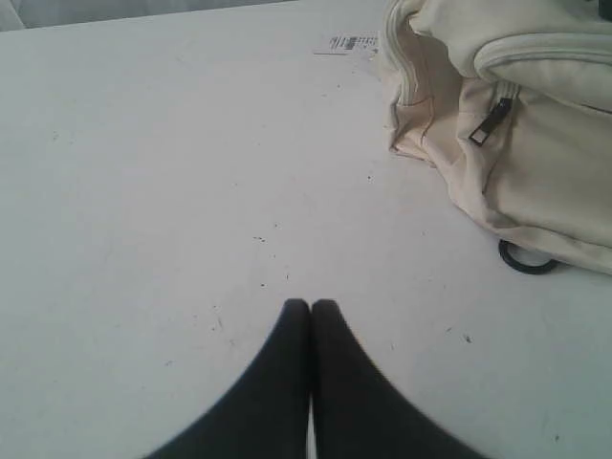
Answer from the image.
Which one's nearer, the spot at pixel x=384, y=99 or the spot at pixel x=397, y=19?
spot at pixel x=397, y=19
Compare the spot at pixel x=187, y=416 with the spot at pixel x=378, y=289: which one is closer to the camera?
spot at pixel x=187, y=416
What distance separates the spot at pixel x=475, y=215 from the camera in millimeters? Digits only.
312
